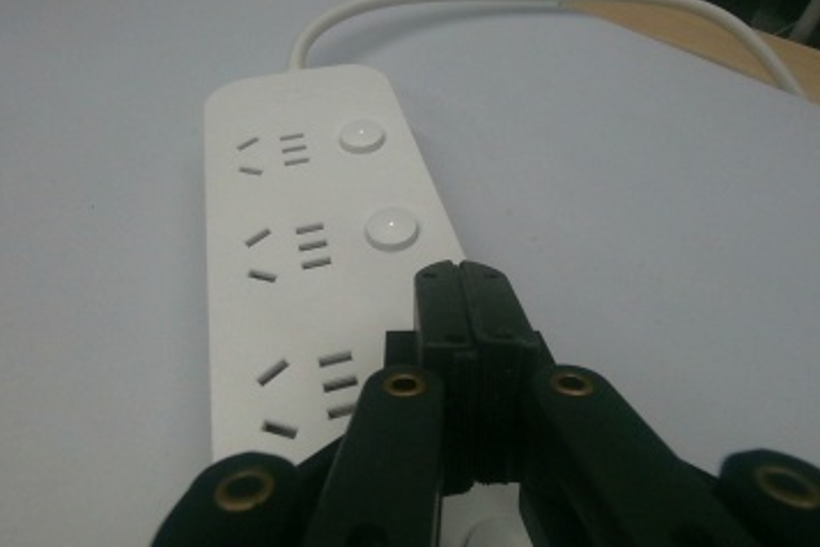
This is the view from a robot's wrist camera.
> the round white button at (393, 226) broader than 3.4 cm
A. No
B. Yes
A.
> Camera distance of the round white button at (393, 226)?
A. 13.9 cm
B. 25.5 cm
A.
